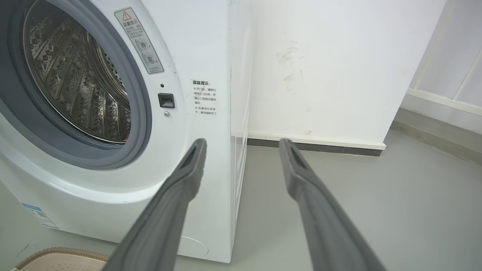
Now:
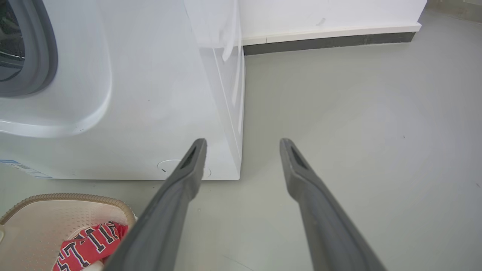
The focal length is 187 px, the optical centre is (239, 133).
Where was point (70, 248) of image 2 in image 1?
out of view
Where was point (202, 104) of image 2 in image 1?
[223, 201]
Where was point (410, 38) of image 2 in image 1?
[378, 153]
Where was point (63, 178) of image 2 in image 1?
[69, 232]
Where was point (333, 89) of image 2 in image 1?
hidden
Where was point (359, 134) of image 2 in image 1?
hidden
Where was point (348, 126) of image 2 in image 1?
hidden
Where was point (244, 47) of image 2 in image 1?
[247, 139]
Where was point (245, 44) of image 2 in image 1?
[249, 137]
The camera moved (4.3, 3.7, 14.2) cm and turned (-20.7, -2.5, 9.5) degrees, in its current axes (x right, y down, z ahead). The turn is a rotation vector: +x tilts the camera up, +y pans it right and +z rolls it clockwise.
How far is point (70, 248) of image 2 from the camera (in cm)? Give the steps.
Same point in image 1: out of view, so can't triangulate
Depth: about 33.8 cm
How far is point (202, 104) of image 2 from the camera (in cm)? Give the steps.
Same point in image 1: (223, 201)
Lens distortion: small
With the camera's turn undone = (223, 201) rotated by (20.7, 2.5, -9.5) degrees = (237, 132)
Parallax in x = 237 - 202 = 35 px
Pixels from centre = 237 - 239 = -2 px
Depth = (focal length * move right - pixels from centre * move ahead) / parallax = (187 * 4.3 - (-2) * 14.2) / 35 = (804.1 - (-28.4)) / 35 = 832.5 / 35 = 23.8 cm
